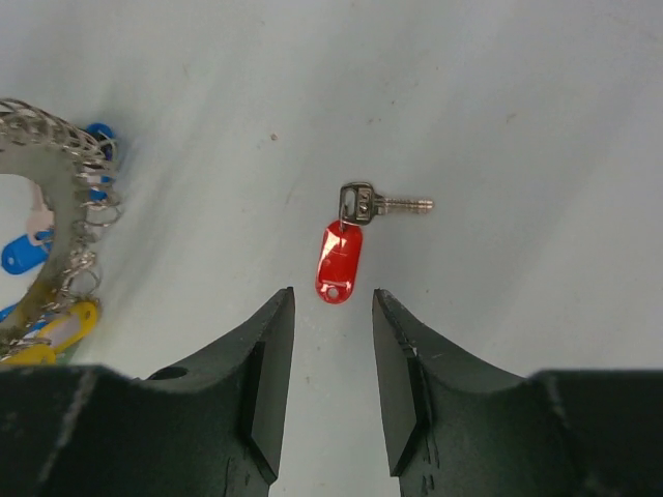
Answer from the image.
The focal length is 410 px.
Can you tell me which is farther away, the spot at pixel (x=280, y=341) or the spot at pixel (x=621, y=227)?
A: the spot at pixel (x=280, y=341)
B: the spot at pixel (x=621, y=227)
B: the spot at pixel (x=621, y=227)

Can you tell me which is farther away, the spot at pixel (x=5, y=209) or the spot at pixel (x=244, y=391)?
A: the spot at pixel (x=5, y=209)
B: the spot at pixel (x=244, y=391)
A: the spot at pixel (x=5, y=209)

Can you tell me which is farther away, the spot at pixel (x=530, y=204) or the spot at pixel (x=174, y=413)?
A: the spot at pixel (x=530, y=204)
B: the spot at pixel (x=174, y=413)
A: the spot at pixel (x=530, y=204)

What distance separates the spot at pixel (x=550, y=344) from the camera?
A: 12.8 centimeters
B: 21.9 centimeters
B: 21.9 centimeters

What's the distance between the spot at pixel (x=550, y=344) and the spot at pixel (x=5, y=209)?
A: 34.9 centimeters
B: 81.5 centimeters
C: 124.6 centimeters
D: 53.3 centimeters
A: 34.9 centimeters

